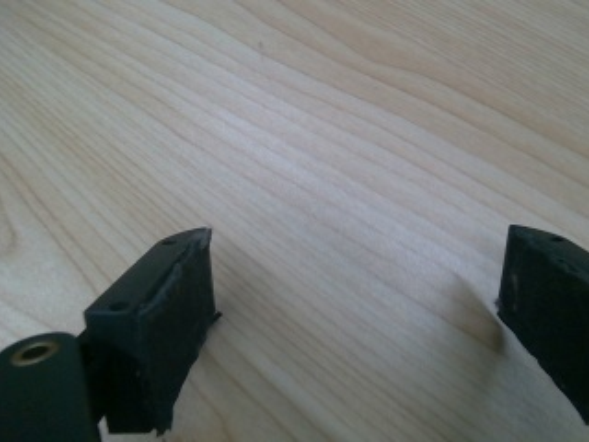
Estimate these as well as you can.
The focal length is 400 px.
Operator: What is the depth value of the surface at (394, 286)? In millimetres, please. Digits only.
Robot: 112
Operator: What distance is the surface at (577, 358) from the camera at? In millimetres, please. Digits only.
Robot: 66
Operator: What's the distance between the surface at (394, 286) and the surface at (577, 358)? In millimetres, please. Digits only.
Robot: 50
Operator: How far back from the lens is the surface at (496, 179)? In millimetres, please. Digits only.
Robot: 126
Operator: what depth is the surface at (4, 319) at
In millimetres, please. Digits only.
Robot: 110
